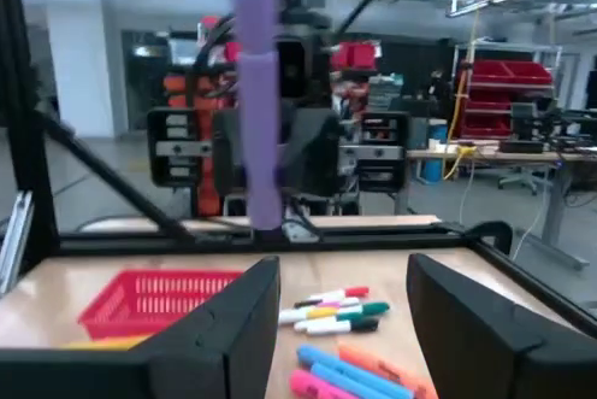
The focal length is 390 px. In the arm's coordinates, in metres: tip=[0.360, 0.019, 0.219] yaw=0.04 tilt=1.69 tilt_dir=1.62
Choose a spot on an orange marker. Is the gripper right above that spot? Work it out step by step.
Orange marker: pixel (361, 358)
Where the gripper would land: below the image
Offset right in the image ≈ 0.047 m
Offset up in the image ≈ 0.242 m
Image right, in the arm's axes = (cos(yaw), sin(yaw)) = (cos(0.04), sin(0.04)) = (0.999, 0.040)
Image up, in the arm's axes = (-sin(yaw), cos(yaw)) = (-0.040, 0.999)
Move = offset right × image right + offset up × image up = 0.047 × (0.999, 0.040) + 0.242 × (-0.040, 0.999) = (0.037, 0.244) m
New position = tip + move = (0.360, 0.019) + (0.037, 0.244) = (0.397, 0.263) m
Distance to move = √(0.037² + 0.244²) = 0.247 m
Lined up (within 0.02 m)? 0.247 ≥ 0.02, so no
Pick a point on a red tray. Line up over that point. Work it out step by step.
Red tray: pixel (149, 297)
Where the gripper would land: below the image
Offset right in the image ≈ -0.197 m
Offset up in the image ≈ 0.325 m
Image right, in the arm's axes = (cos(yaw), sin(yaw)) = (cos(0.04), sin(0.04)) = (0.999, 0.040)
Image up, in the arm's axes = (-sin(yaw), cos(yaw)) = (-0.040, 0.999)
Move = offset right × image right + offset up × image up = -0.197 × (0.999, 0.040) + 0.325 × (-0.040, 0.999) = (-0.210, 0.317) m
New position = tip + move = (0.360, 0.019) + (-0.210, 0.317) = (0.150, 0.336) m
Distance to move = √((-0.210)² + 0.317²) = 0.380 m
Already lined up (within 0.02 m)? 0.380 ≥ 0.02, so no
